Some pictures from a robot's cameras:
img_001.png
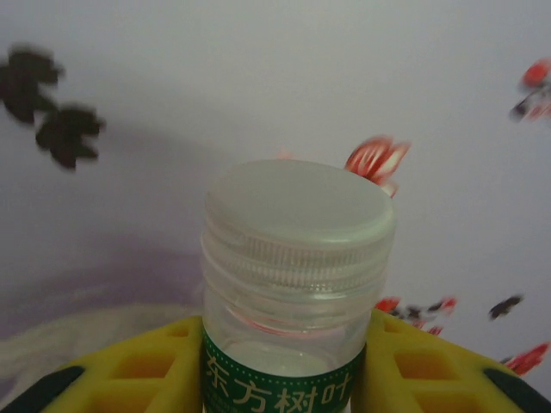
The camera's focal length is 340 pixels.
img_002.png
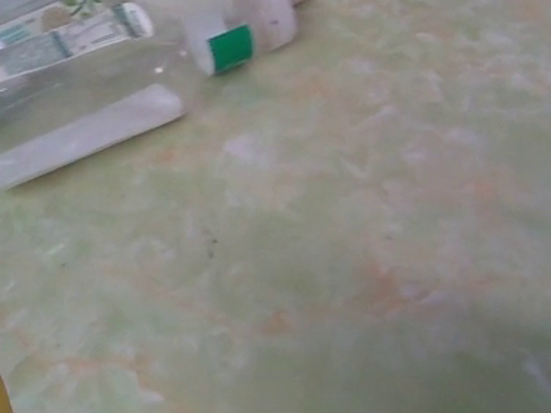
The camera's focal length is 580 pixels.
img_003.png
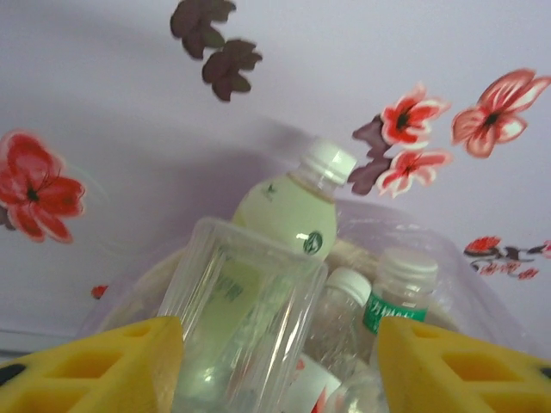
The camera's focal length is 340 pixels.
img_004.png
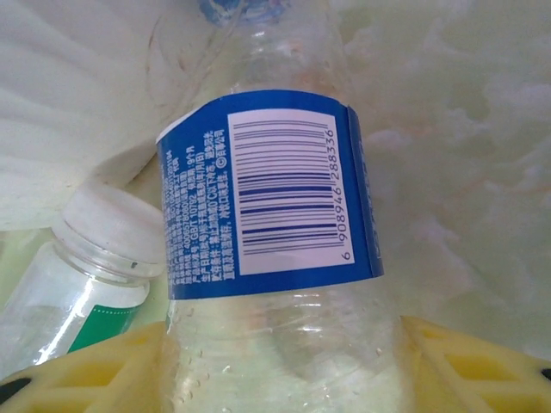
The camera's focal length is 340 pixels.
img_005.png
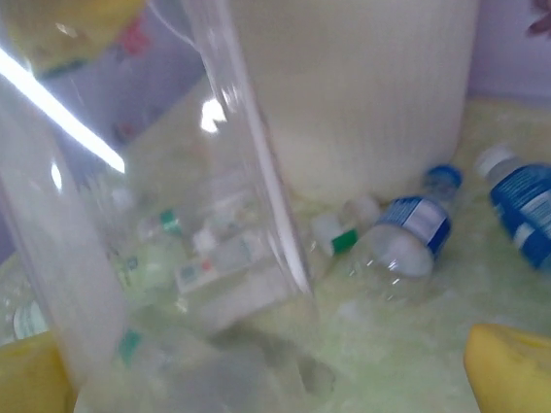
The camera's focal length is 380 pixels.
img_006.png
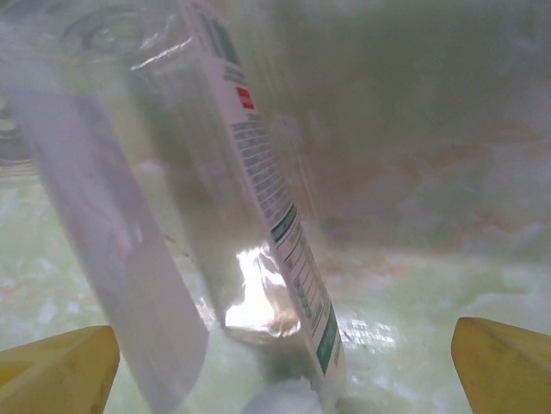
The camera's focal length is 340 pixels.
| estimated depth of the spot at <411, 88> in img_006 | 5 inches |
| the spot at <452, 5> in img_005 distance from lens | 10 inches |
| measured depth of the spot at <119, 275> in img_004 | 4 inches |
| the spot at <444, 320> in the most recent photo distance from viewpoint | 6 inches |
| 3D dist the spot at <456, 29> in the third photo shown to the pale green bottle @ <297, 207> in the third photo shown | 6 inches |
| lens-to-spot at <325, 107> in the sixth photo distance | 5 inches |
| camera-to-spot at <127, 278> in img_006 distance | 6 inches |
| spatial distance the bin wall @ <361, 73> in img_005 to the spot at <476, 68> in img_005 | 11 inches |
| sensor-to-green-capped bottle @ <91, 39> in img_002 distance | 12 inches |
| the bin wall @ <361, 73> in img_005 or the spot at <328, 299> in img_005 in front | the bin wall @ <361, 73> in img_005 |
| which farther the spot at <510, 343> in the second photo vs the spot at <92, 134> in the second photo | the spot at <92, 134> in the second photo |
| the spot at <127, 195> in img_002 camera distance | 12 inches |
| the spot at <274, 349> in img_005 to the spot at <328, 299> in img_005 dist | 3 inches |
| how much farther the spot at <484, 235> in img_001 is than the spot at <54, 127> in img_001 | 5 inches |
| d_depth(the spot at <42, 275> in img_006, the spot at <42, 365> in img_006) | 4 inches |
